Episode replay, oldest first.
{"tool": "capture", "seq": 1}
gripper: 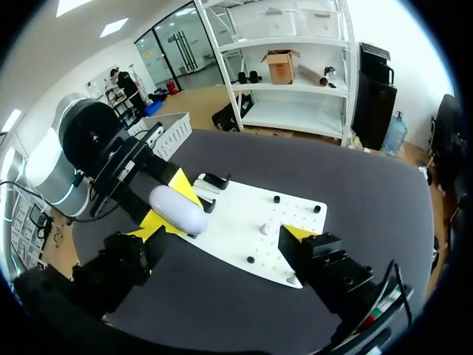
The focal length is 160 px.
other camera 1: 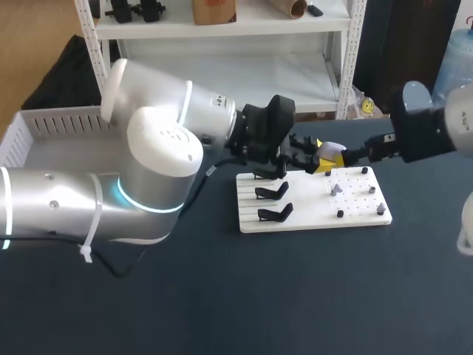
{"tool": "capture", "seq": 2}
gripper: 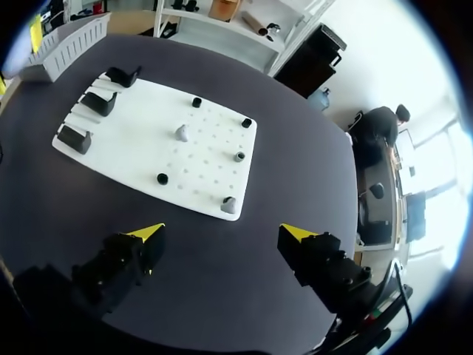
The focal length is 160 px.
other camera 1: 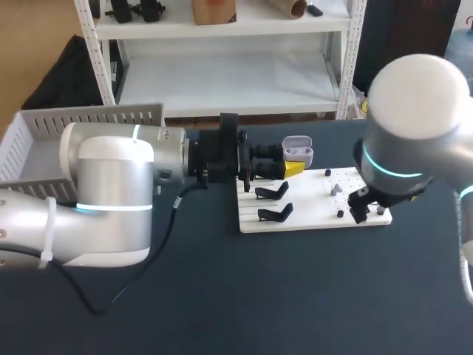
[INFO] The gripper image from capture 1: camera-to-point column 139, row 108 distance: 320.6cm
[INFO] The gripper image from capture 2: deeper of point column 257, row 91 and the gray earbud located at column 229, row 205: Point column 257, row 91
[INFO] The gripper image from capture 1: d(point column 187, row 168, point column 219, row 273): 28.8cm
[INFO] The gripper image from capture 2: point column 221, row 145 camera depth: 20.9cm
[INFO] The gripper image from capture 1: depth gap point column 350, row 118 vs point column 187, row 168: 53.2cm
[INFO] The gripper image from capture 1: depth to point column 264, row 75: 135.6cm
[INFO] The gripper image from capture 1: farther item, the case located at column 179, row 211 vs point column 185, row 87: Point column 185, row 87
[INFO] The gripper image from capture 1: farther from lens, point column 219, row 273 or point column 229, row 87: Point column 229, row 87
